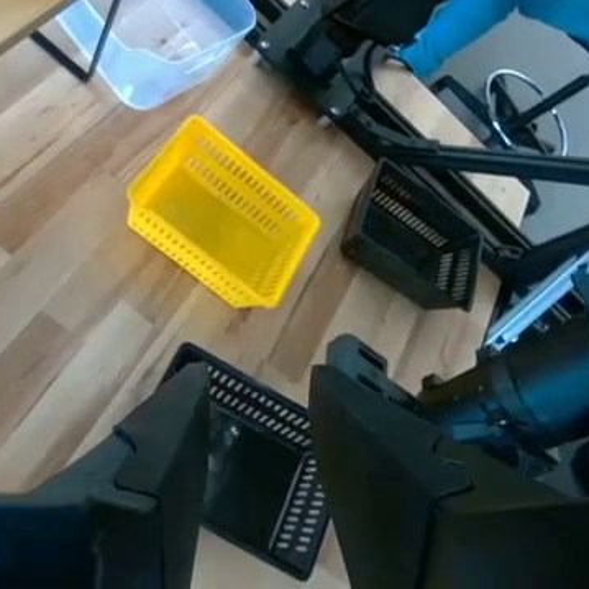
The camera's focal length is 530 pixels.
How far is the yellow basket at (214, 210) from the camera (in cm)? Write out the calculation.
Actual span ≈ 11.7 cm
Edge pixels: (185, 268), (262, 170)
Span in pixels = √((262 − 185)² + (268 − 170)²) = 125 px
Distance from the camera = focal length × actual span ÷ span in pixels = 530 × 11.7 ÷ 125 = 49.6 cm
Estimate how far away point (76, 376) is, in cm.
41.5
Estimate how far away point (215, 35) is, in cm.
59.1
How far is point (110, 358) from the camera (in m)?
0.431
